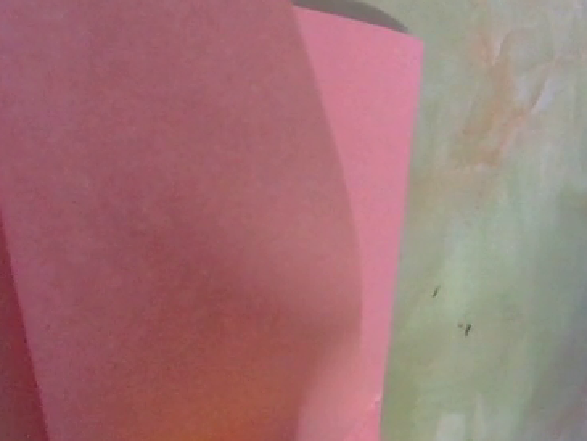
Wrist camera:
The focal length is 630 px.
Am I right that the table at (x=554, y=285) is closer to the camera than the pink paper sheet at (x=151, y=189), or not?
nope

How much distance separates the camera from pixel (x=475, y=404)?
13.7 centimetres

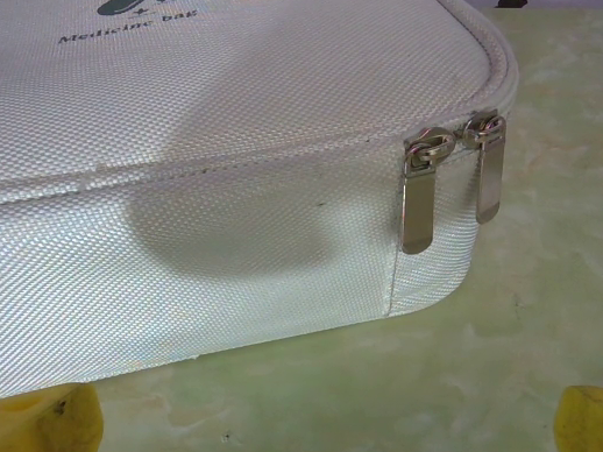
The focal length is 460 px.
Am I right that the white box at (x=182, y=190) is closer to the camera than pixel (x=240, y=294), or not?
yep

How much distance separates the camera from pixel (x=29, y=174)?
11.8 centimetres

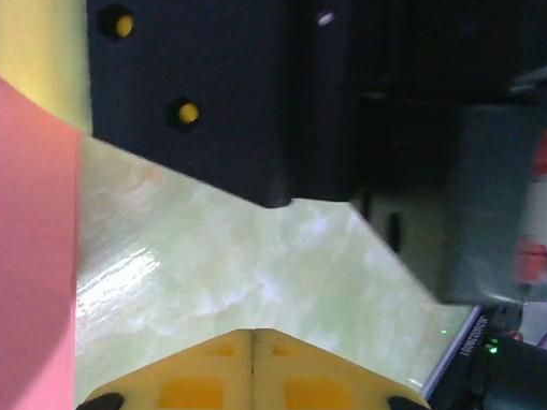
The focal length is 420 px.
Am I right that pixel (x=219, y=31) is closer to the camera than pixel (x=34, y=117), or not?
yep

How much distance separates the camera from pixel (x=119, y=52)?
6.2 centimetres

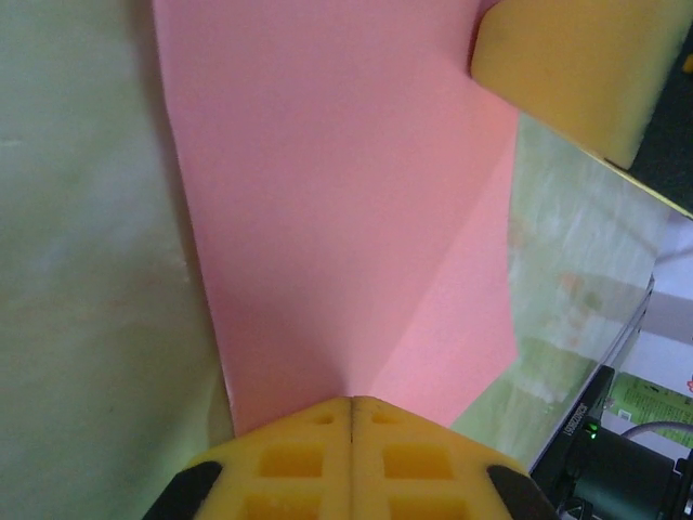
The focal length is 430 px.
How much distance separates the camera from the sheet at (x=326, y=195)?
7.3 centimetres

